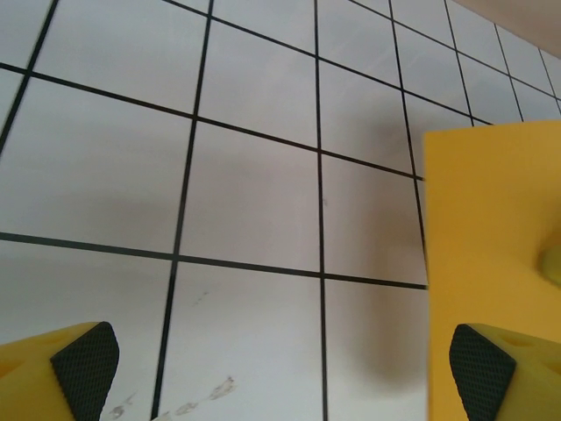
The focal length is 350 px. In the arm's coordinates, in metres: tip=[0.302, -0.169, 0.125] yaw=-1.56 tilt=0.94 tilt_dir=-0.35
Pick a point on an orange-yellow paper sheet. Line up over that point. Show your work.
Orange-yellow paper sheet: at (493, 177)
Where the gripper would land: (191, 348)
Gap right in the image ≈ 0.141 m
Gap up in the image ≈ 0.090 m
Image right, in the arm's axes = (cos(yaw), sin(yaw)) = (cos(-1.56), sin(-1.56)) = (0.011, -1.000)
Image up, in the arm's axes = (-sin(yaw), cos(yaw)) = (1.000, 0.011)
Move = gap right × image right + gap up × image up = 0.141 × (0.011, -1.000) + 0.090 × (1.000, 0.011) = (0.092, -0.140) m
Goal = tip + move = (0.302, -0.169) + (0.092, -0.140) = (0.394, -0.309) m
Distance to move = √(0.092² + (-0.140)²) = 0.168 m
Lined up before moving (within 0.02 m)? 0.168 ≥ 0.02, so no
